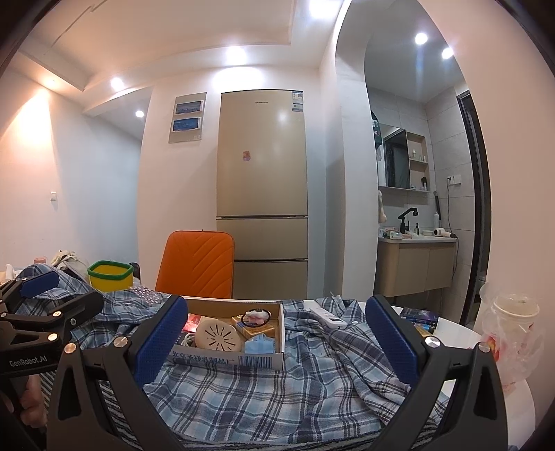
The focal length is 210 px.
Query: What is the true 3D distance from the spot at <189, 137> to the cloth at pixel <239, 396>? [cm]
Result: Roughly 190.6 cm.
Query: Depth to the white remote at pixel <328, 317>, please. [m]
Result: Roughly 0.397 m.
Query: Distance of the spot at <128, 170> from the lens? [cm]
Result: Roughly 275.1 cm.
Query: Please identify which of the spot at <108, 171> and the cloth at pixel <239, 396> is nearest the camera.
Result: The cloth at pixel <239, 396>.
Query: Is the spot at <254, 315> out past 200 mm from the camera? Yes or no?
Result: Yes.
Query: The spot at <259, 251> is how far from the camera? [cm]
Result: Roughly 120.1 cm.
